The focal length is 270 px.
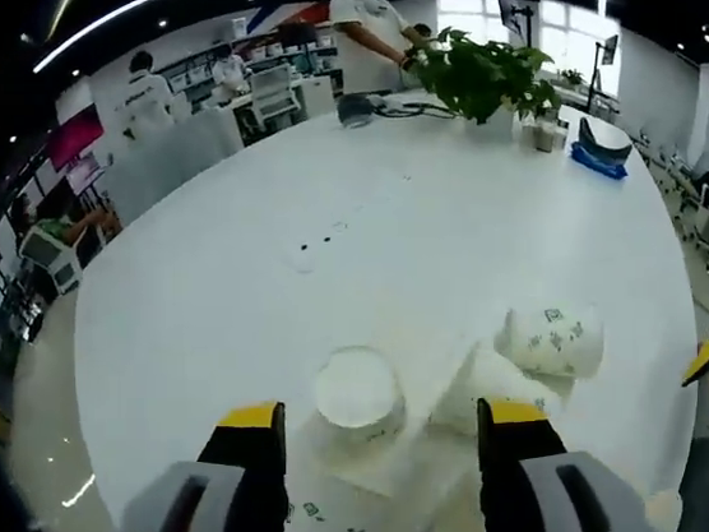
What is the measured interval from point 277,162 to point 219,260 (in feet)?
1.126

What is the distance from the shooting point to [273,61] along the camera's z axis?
12.223 feet

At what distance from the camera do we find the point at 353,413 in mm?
134

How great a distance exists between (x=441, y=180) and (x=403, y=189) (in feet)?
0.251

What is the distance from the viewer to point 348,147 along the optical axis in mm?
615

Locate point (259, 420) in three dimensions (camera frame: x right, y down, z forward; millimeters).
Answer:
(-37, 58, 86)

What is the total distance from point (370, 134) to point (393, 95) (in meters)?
0.626

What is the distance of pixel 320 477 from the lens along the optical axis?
170 millimetres

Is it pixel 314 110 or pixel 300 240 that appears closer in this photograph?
pixel 300 240

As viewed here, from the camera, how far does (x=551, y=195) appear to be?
15.33 inches

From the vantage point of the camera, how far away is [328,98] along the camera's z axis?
266.7cm

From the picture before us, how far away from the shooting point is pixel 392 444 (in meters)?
0.183

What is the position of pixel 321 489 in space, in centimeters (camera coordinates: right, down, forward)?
(-3.1, 17.9, 16.2)

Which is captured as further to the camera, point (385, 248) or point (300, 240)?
point (300, 240)

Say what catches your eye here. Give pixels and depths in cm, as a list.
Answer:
- white table (384,227): 37.3 cm
- base-up cup (357,389): 14.3 cm

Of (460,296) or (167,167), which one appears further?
(167,167)

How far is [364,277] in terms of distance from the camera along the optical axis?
31.3 centimetres

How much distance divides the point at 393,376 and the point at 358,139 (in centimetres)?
63.3
